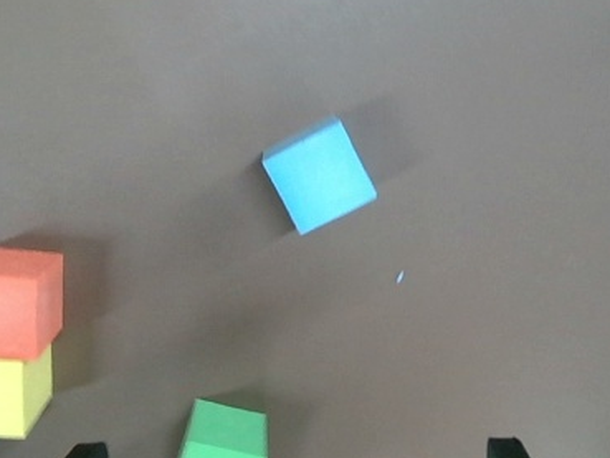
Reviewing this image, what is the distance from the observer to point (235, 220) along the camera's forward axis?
0.504 m

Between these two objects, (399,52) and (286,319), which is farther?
(286,319)

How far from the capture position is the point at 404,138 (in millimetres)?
493

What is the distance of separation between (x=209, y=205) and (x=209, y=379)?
5.82 inches

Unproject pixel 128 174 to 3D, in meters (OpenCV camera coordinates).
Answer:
(-0.133, -0.041, 0.491)

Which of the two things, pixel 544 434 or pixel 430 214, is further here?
pixel 544 434

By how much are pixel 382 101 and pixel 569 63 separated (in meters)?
0.150

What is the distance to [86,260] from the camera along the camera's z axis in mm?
507

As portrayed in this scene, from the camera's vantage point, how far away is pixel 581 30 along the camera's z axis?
478mm

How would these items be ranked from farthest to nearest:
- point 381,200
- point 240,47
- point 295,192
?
point 381,200
point 240,47
point 295,192

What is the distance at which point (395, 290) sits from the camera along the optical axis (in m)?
0.525

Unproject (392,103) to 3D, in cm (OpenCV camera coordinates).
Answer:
(6.7, -9.6, 48.6)

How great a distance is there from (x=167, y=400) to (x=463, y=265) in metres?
0.270

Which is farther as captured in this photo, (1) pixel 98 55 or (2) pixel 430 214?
(2) pixel 430 214

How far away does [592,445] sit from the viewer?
22.60 inches

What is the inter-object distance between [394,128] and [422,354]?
0.637ft

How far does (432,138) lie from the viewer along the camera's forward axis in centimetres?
49.4

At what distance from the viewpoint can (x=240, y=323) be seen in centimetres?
52.6

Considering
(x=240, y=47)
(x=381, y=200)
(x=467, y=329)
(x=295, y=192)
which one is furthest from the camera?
(x=467, y=329)

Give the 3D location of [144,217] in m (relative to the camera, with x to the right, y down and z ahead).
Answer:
(-0.123, -0.009, 0.500)

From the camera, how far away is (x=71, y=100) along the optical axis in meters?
0.475

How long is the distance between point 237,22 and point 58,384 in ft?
1.058

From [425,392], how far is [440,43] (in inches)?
11.48
